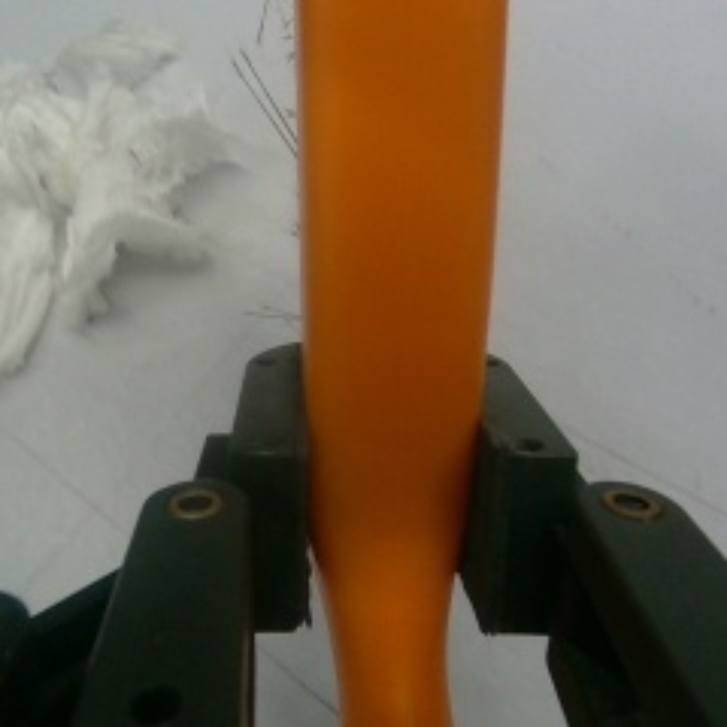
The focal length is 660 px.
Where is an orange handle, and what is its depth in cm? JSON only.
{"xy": [401, 56], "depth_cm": 6.9}
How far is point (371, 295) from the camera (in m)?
0.08
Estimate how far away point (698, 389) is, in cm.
17.9
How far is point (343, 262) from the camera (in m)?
0.08
